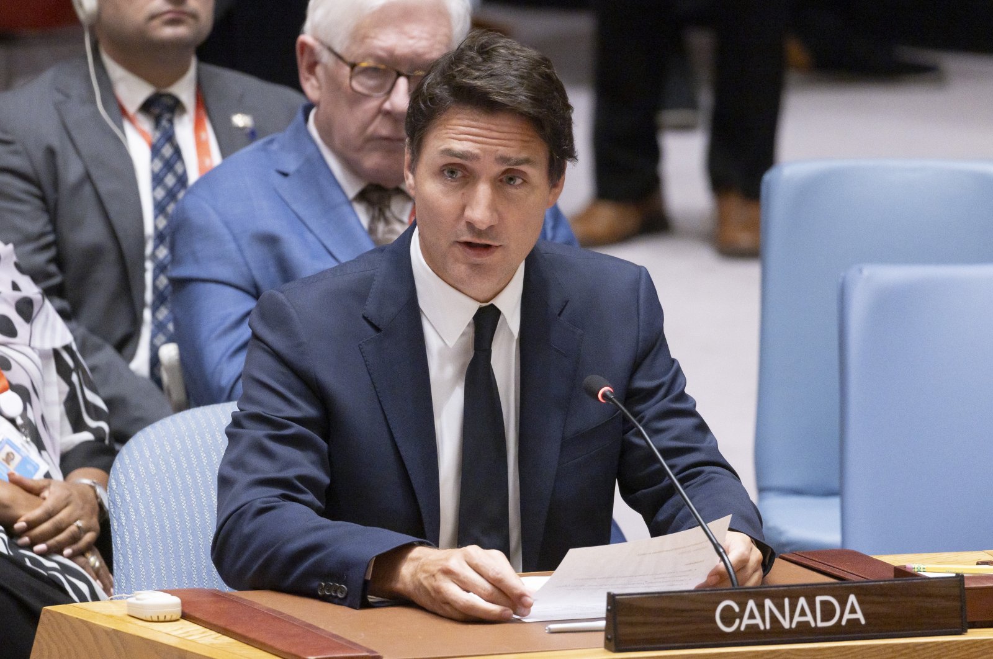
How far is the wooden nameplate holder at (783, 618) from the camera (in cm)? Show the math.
Opposite edges: (605, 623), (966, 604)
True size across the line of sight ≈ 33.5 cm
Size in pixels = sqrt((966 - 605)^2 + (623 - 604)^2) = 361 px
Focal length ≈ 7330 px
Distance = focal length * true size / size in pixels = 7330 * 33.5 / 361 = 680.2 cm
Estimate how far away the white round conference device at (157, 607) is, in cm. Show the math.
Opposite edges: (126, 606), (181, 606)
True size across the line of sight ≈ 5.1 cm
Size in pixels = 181 - 126 = 55 px
Distance = focal length * true size / size in pixels = 7330 * 5.1 / 55 = 679.7 cm
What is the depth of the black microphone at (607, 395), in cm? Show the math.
Opposite edges: (588, 376), (736, 573)
True size across the line of sight ≈ 23.6 cm
Size in pixels = sqrt((736 - 588)^2 + (573 - 376)^2) = 246 px
Distance = focal length * true size / size in pixels = 7330 * 23.6 / 246 = 703.2 cm
